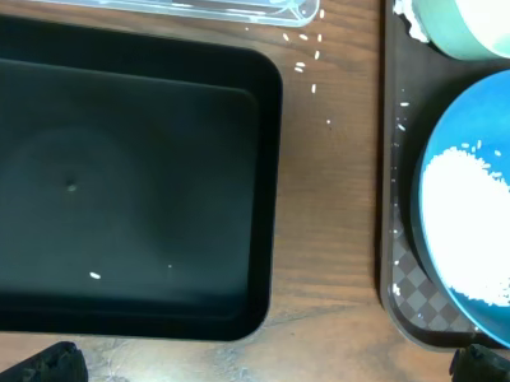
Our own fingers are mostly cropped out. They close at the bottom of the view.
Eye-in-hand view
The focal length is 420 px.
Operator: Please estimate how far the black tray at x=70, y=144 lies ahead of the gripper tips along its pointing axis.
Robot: About 20.0 centimeters.
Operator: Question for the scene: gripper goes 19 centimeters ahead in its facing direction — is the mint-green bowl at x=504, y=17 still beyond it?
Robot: Yes.
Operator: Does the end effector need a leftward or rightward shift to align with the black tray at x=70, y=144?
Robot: Left.
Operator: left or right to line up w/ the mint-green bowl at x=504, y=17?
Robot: Right.
